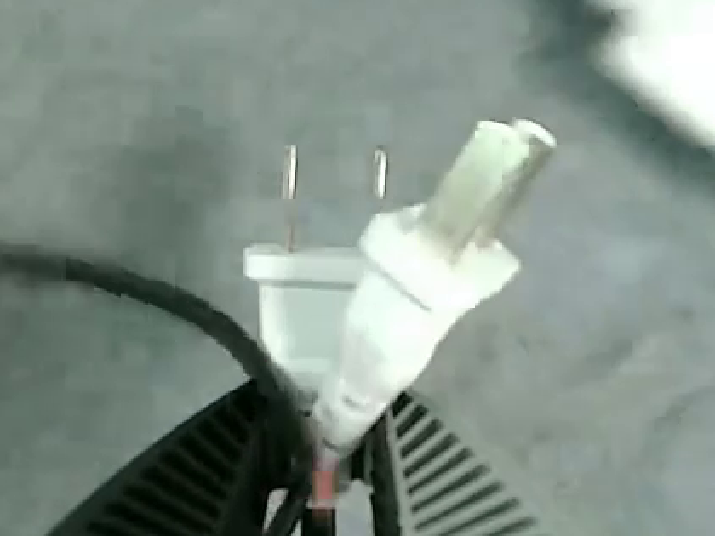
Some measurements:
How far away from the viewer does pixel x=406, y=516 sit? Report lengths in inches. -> 3.6 in
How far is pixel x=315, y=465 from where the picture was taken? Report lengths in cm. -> 11.8 cm
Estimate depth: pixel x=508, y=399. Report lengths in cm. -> 16.9 cm
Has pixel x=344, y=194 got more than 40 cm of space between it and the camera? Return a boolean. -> False
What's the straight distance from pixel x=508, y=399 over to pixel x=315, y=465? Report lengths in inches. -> 2.5 in
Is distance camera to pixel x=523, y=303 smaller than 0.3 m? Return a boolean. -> True
